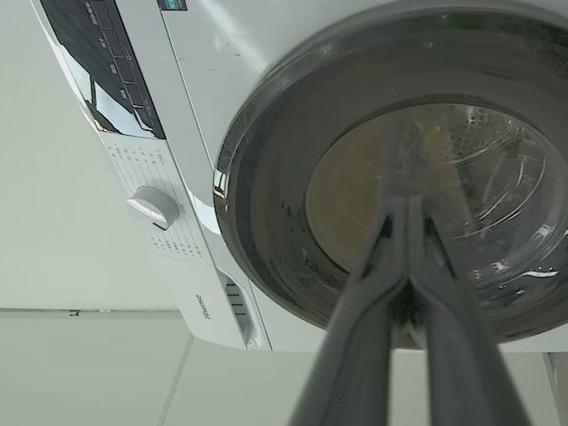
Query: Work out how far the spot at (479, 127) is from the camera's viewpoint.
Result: 18.8 inches
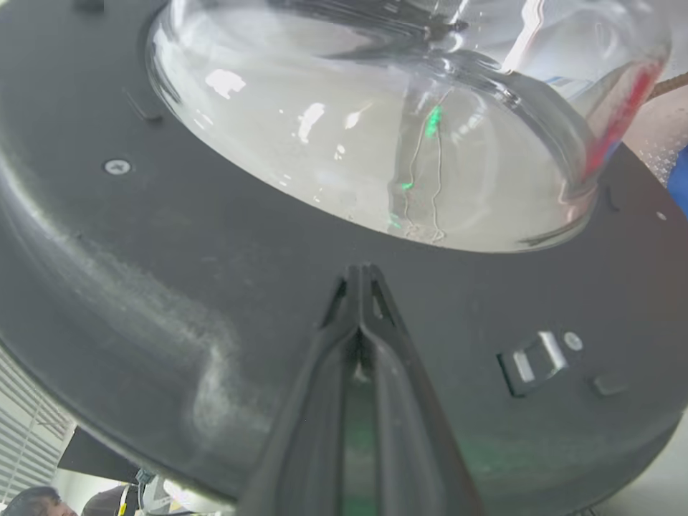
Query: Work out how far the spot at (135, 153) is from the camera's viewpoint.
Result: 6.0 inches
